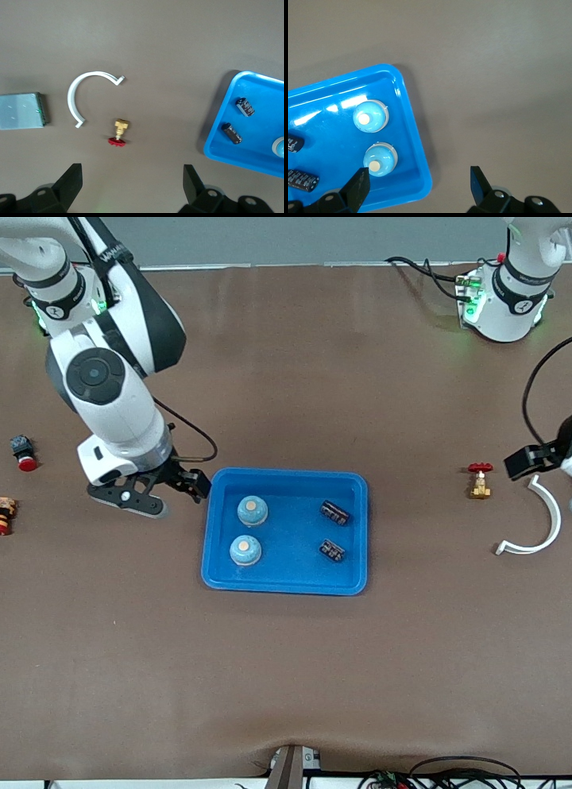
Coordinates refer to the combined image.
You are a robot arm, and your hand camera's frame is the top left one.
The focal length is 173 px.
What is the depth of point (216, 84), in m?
0.47
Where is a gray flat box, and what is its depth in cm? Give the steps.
Pixel: (21, 111)
Endpoints: (21, 93), (24, 129)
Size in the image = √((24 − 21)² + (129 − 93)²) = 36 px
Actual size ≈ 10.3 cm
Distance = focal length × actual size / size in the image = 173 × 10.3 / 36 = 49.5 cm
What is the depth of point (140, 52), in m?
0.46
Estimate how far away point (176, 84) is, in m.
0.48
